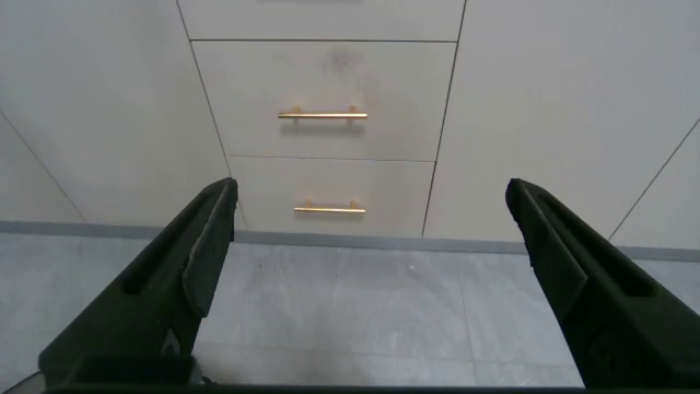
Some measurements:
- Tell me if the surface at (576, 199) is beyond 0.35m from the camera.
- yep
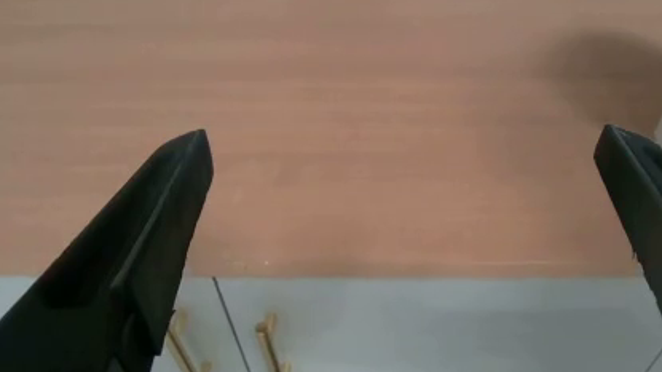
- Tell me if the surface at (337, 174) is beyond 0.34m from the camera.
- yep
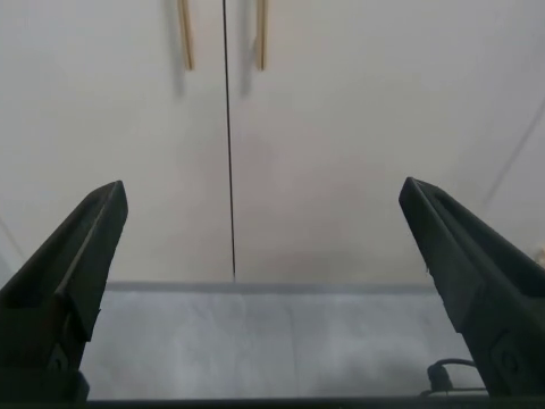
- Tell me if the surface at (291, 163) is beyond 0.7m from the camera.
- nope
